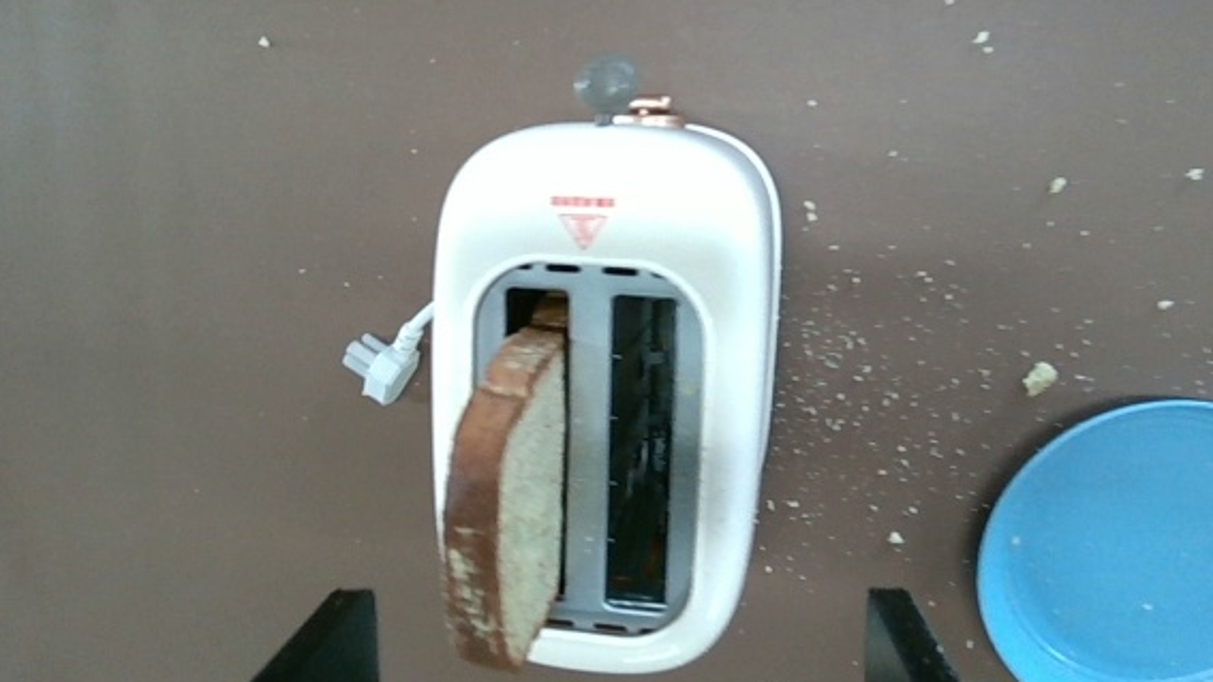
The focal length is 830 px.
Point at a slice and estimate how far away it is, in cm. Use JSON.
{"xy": [501, 539], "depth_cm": 25.9}
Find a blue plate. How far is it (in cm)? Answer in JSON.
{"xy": [1167, 556], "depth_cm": 45.8}
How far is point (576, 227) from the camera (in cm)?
30.5
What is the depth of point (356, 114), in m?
0.476
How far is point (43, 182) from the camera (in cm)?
50.9
